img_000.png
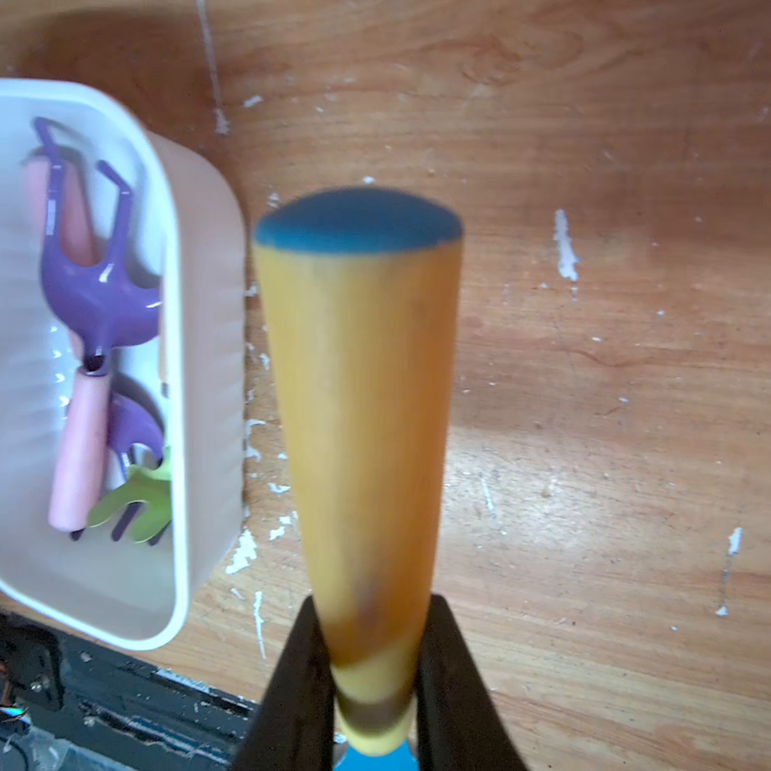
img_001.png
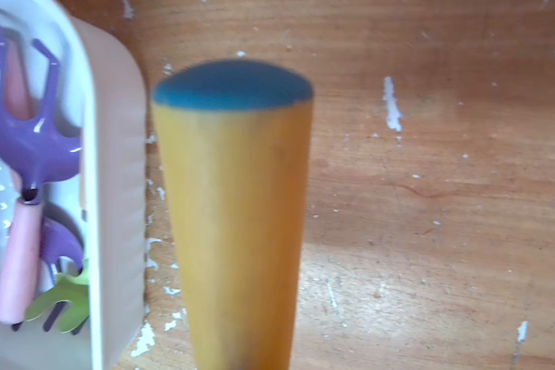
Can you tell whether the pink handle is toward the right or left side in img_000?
left
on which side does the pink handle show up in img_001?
left
